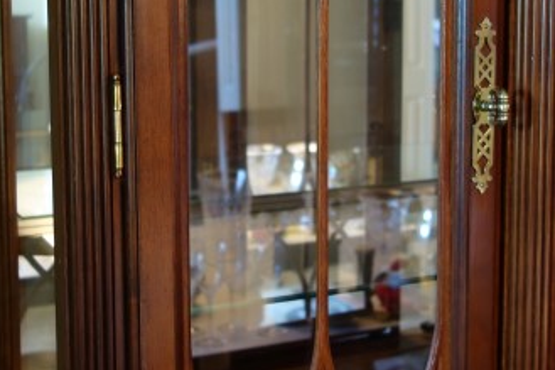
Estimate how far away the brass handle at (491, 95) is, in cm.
89.1
